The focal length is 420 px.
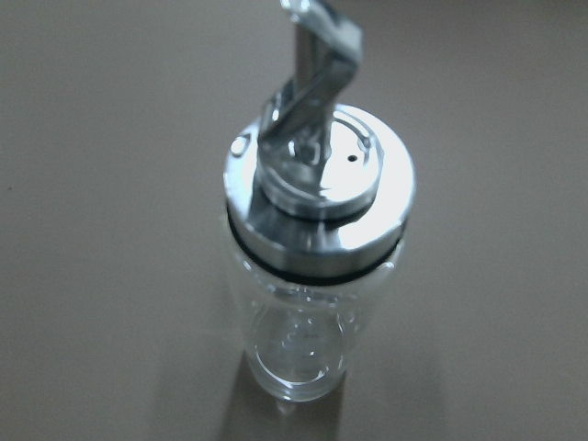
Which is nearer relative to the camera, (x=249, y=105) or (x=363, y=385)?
(x=363, y=385)

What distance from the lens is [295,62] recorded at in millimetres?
85

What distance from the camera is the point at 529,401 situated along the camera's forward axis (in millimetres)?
240

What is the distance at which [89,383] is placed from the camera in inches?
9.20

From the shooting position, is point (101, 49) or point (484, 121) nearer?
point (484, 121)

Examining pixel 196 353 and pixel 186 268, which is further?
pixel 186 268

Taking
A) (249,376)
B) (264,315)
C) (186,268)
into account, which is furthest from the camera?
(186,268)

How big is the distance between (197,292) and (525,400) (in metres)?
0.201

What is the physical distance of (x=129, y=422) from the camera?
0.738 ft

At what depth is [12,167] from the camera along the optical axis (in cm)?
30.6

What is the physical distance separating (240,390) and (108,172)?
181 millimetres

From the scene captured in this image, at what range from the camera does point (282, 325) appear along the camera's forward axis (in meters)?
0.157

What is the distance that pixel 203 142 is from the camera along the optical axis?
327mm

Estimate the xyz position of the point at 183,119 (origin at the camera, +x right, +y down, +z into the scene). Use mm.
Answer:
(-89, -79, 338)

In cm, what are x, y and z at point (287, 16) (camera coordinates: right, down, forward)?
(-0.8, -19.8, 41.4)

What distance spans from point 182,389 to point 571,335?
23.4cm

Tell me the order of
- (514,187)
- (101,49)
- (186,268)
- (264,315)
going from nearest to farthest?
1. (264,315)
2. (186,268)
3. (514,187)
4. (101,49)

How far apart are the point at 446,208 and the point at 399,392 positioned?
0.440ft

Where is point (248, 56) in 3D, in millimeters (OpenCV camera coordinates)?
(-42, -146, 381)

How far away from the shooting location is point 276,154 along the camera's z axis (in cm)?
10.5

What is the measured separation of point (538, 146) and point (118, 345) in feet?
1.110

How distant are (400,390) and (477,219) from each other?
13.4 centimetres

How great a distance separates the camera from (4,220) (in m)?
0.284
